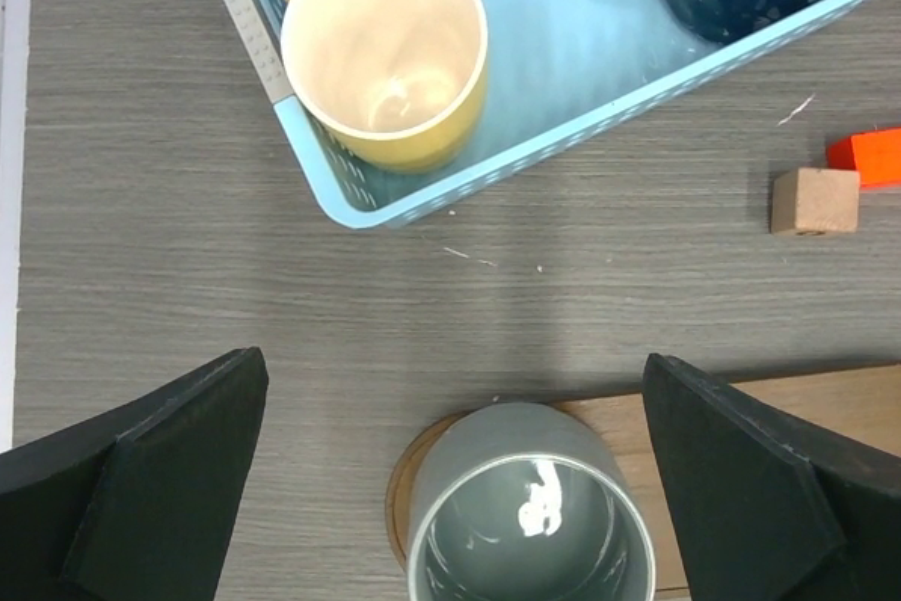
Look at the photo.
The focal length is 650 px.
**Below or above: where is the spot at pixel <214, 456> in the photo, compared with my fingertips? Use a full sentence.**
The spot at pixel <214, 456> appears below the fingertips in the photo.

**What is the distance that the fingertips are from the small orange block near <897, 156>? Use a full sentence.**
The distance separating the small orange block near <897, 156> from the fingertips is 11.2 inches.

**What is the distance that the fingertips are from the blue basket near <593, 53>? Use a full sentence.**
The distance separating the blue basket from the fingertips is 10.0 inches.

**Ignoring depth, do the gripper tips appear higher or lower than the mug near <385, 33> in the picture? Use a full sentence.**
The gripper tips are lower in the picture.

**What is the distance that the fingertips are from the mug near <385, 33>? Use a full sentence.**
The distance separating the mug near <385, 33> from the fingertips is 8.2 inches.

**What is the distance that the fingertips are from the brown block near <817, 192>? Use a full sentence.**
The distance separating the brown block near <817, 192> from the fingertips is 9.8 inches.

